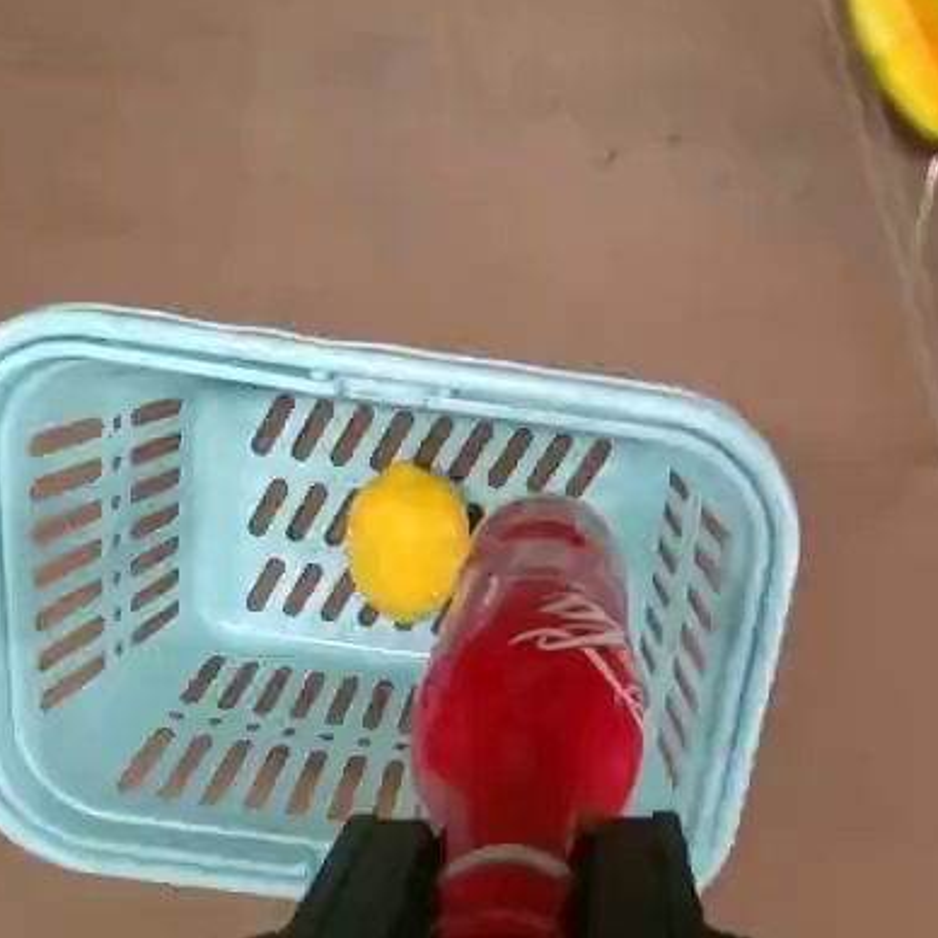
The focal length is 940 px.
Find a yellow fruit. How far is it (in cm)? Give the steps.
Location: (409, 542)
Opposite edges: (371, 607), (436, 478)
Size in the image = √((436 − 371)² + (607 − 478)²) = 144 px
True size ≈ 7.7 cm
Distance = focal length × true size ÷ size in the image = 940 × 7.7 ÷ 144 = 50.3 cm
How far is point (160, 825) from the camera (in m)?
0.402
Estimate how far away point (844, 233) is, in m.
0.484
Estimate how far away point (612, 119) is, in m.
0.467
